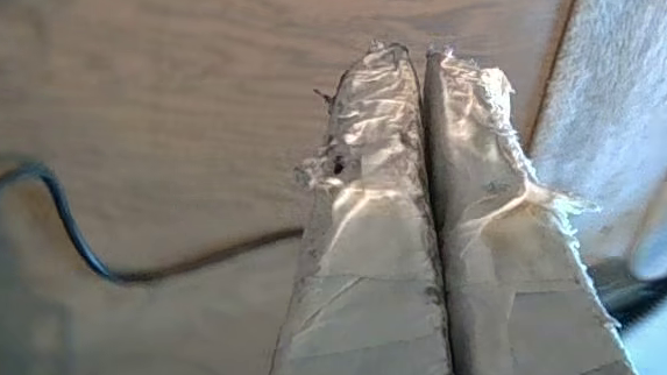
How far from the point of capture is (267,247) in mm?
692

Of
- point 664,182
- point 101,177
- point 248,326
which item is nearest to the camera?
point 101,177

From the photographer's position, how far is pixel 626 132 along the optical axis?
84.1 centimetres

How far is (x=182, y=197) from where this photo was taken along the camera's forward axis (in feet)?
2.032

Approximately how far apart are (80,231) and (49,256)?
0.106 ft

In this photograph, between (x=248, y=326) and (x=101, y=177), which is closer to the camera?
(x=101, y=177)

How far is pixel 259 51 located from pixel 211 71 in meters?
0.039

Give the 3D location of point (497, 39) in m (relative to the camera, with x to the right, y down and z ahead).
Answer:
(0.148, -0.134, 0.667)

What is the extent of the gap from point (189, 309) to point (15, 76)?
0.921 feet

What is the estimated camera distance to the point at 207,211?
0.638 m

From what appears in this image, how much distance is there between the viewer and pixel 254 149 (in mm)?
623

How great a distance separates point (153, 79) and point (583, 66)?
0.433 meters

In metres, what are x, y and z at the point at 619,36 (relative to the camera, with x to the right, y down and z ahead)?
(0.288, -0.151, 0.739)

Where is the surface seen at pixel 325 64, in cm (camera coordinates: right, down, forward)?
(-0.7, -9.9, 60.0)

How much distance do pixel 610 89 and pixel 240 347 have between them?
0.465 m

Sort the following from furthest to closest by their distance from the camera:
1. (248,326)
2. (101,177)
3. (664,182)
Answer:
(664,182) → (248,326) → (101,177)

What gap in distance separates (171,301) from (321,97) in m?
0.230

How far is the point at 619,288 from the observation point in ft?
3.434

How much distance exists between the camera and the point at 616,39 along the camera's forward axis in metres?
0.738

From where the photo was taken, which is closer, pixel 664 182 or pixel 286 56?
pixel 286 56

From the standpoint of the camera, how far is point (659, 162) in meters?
0.904

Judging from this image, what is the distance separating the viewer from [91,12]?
49.8 centimetres
